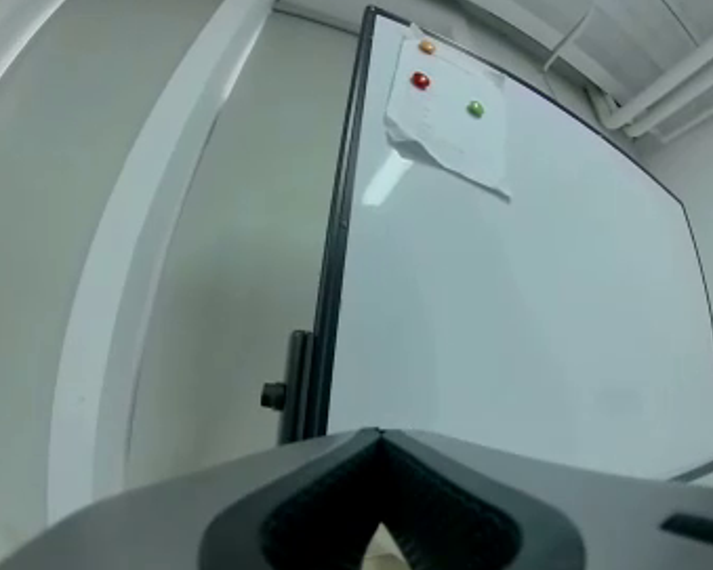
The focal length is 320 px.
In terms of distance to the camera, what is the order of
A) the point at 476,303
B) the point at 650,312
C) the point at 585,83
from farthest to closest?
the point at 585,83 > the point at 650,312 > the point at 476,303

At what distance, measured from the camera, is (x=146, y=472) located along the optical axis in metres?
0.569

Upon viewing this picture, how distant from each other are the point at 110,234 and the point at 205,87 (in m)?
0.440

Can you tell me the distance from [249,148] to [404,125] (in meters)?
0.647

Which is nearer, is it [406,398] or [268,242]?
[406,398]

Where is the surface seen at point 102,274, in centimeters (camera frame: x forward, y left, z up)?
(50.5, 46.8, 1.9)

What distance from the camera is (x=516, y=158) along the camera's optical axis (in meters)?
0.458

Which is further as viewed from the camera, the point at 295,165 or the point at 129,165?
the point at 295,165

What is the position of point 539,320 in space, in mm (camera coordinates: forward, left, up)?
(380, -241, -48)

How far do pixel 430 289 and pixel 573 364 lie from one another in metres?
0.252

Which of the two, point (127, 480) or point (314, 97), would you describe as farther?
point (314, 97)

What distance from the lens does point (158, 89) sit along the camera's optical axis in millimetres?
825

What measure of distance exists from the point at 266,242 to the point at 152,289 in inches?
11.74

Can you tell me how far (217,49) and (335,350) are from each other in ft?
2.952

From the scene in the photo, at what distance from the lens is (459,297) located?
0.347 metres

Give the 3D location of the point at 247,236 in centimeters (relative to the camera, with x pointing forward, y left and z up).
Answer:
(80.1, 28.3, 12.5)

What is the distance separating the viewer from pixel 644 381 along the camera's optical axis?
441 mm

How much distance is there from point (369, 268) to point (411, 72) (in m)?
0.340

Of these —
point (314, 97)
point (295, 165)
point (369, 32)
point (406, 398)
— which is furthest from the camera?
point (314, 97)

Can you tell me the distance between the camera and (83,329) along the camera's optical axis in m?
0.469

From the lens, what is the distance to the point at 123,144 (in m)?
0.757

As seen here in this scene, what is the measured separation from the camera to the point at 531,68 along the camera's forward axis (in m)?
1.318

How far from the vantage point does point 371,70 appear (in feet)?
1.334
